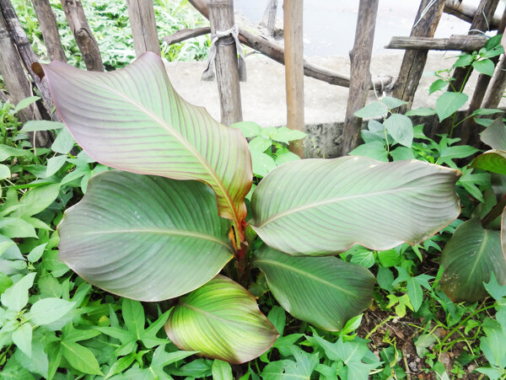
<question>Roughly how much farther back than the small green leaf at pixel (50, 310) is the rope tie on bamboo at pixel (213, 51)? [centimeters] A rough figure will do. Tell me briefly.</question>
<answer>The rope tie on bamboo at pixel (213, 51) sits 41 centimetres further back.</answer>
<question>Is it the spot at (362, 86) or the spot at (153, 208) that's farther from the camera? Tell me briefly.</question>
<answer>Probably the spot at (362, 86).</answer>
<question>Depth reading at the spot at (185, 198)? [centimeters] A rough figure will do. Tell me briefly.</question>
<answer>It's roughly 85 centimetres from the lens.</answer>
<question>Tell me how far into the scene the spot at (395, 190) sits, measured from the camera. [centimeters] A rough figure will do. Tell me briefly.</question>
<answer>80 centimetres, roughly.</answer>
<question>how far is it the small green leaf at pixel (50, 310) to the rope tie on bamboo at pixel (213, 51)
[centimeters] A rough figure will do. Tell me briefly.</question>
<answer>Roughly 74 centimetres.</answer>
<question>What is the true 3D distance from the spot at (362, 86) to the spot at (395, 190)? [centimeters] A rough figure will do. Tell me briefly.</question>
<answer>Just about 54 centimetres.</answer>
<question>what is distance between the spot at (153, 208) and the spot at (185, 198)
[centimeters] A rough figure will do. Tell me briefly.</question>
<answer>It comes to 7 centimetres.</answer>
